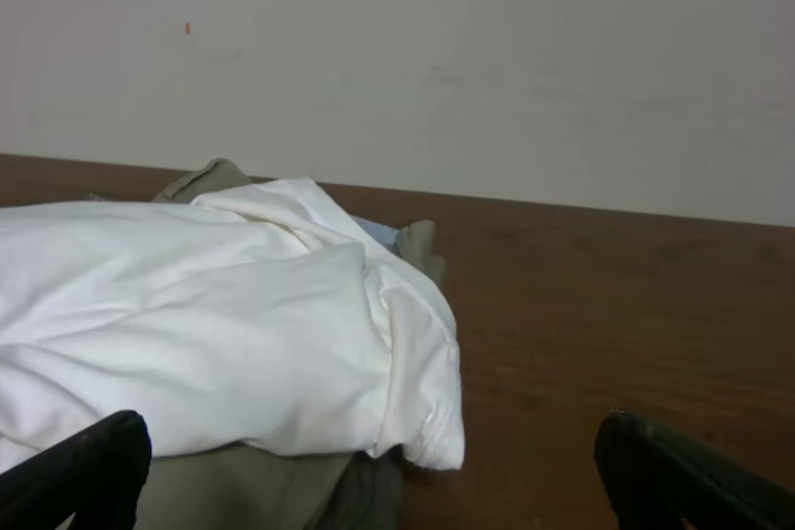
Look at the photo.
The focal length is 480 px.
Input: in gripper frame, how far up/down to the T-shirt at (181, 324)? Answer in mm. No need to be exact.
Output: 43 mm down
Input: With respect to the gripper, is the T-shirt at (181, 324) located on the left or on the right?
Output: Left
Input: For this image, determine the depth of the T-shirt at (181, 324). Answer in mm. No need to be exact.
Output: 210 mm
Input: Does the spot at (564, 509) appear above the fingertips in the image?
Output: No
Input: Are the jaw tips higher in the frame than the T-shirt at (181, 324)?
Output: No
